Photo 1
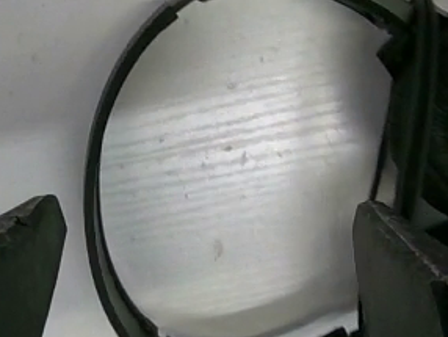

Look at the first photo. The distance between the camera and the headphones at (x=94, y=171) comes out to 20.9 centimeters.
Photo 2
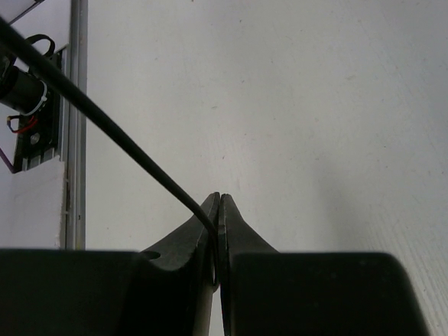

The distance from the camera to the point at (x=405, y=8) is 29.1 centimeters.
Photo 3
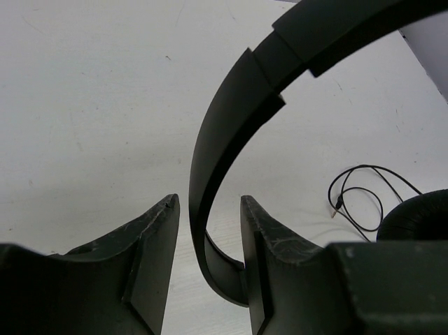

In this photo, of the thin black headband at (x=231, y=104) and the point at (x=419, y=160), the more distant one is the point at (x=419, y=160).
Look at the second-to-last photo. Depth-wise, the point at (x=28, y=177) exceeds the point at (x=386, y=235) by 23.3 centimeters.
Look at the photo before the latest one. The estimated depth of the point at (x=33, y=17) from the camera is 65.1 centimeters.
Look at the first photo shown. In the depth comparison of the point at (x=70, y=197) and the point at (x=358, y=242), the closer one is the point at (x=358, y=242).
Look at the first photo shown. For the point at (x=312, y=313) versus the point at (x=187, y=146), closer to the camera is the point at (x=187, y=146).
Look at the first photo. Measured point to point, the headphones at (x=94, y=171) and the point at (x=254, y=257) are 7.4 centimeters apart.
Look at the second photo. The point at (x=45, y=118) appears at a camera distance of 48.9 centimeters.
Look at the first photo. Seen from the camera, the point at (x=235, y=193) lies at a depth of 23.2 centimeters.
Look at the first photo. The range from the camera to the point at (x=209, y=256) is 24.0 centimeters.
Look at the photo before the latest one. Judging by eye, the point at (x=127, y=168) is 38.2 centimeters from the camera.
